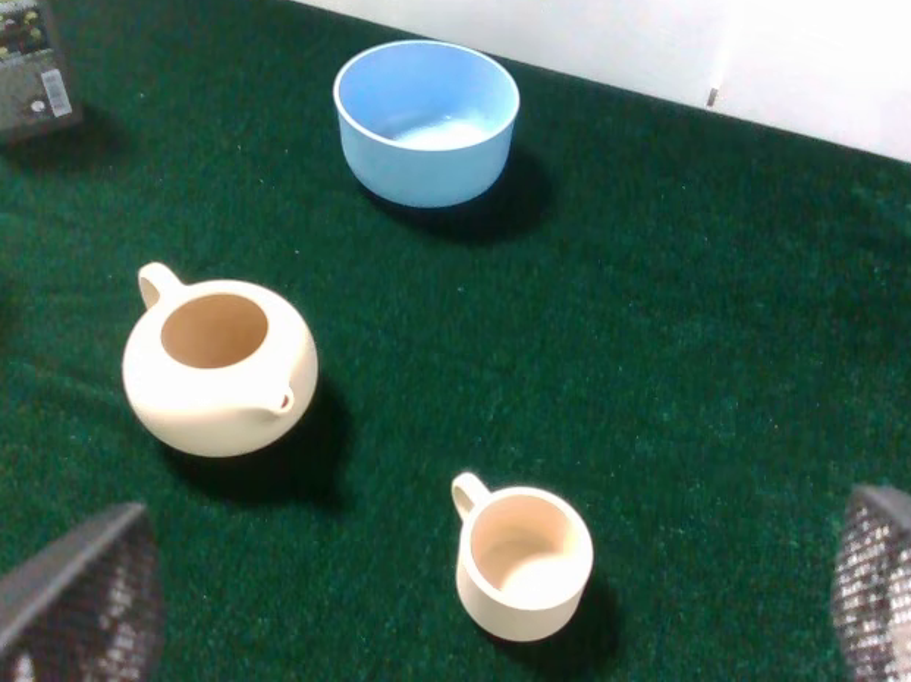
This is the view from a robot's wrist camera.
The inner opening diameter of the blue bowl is 108 mm.
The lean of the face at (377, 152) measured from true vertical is 8°.
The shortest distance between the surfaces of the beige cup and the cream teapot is 76 mm.
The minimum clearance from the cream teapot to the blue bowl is 130 mm.
